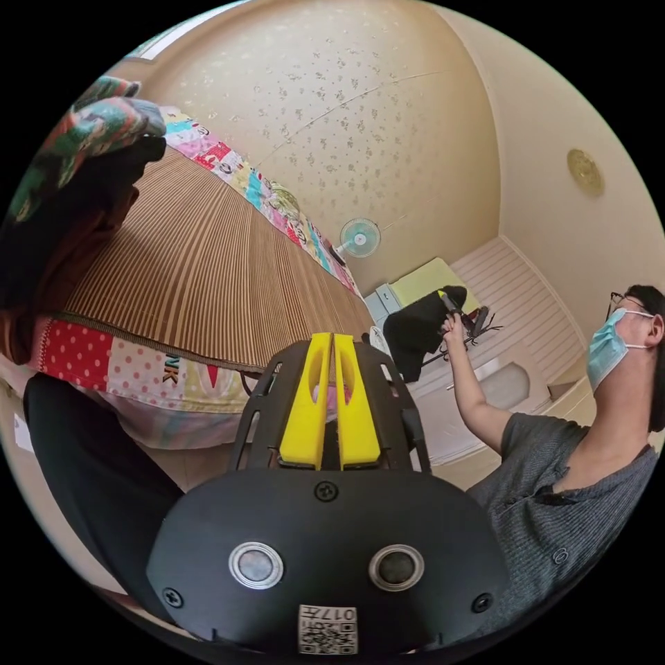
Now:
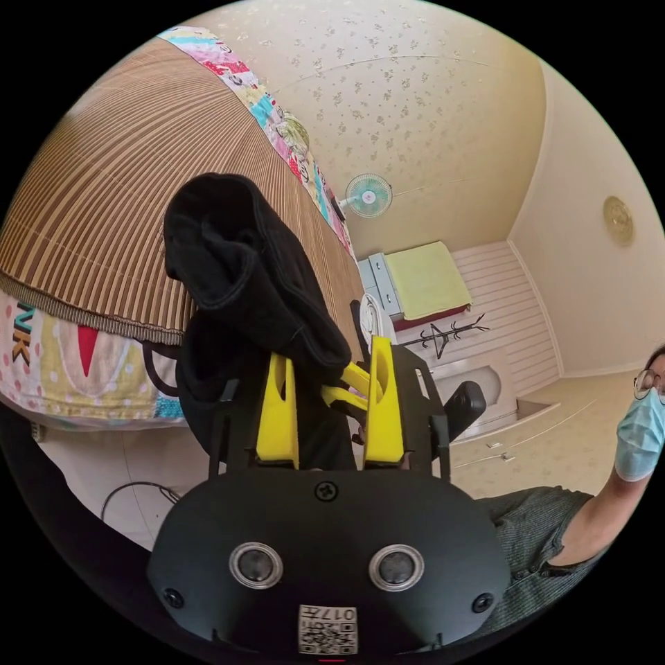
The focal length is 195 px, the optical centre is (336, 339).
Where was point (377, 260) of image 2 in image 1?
[384, 291]
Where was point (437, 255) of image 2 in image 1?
[437, 271]
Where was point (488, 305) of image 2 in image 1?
[496, 304]
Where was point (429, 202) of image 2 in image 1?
[415, 226]
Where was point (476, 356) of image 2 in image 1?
[498, 356]
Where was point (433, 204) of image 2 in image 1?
[420, 226]
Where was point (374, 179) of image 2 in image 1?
[360, 222]
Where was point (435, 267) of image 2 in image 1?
[437, 283]
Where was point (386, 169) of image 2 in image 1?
[369, 209]
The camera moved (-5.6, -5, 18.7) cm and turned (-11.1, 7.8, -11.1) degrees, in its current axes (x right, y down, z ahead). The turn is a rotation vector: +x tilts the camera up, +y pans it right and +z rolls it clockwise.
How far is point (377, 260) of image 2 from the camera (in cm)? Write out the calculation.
Same point in image 1: (384, 291)
Lens distortion: small
Corrected for the turn = (384, 291) rotated by (11.1, -7.8, 11.1) degrees = (371, 259)
Parallax in x = 371 - 377 = -6 px, too small to triangulate
Depth ≈ 262.7 cm
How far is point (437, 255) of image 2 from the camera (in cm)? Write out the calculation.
Same point in image 1: (437, 271)
Lens distortion: too large to triangulate
Depth ≈ 249.8 cm
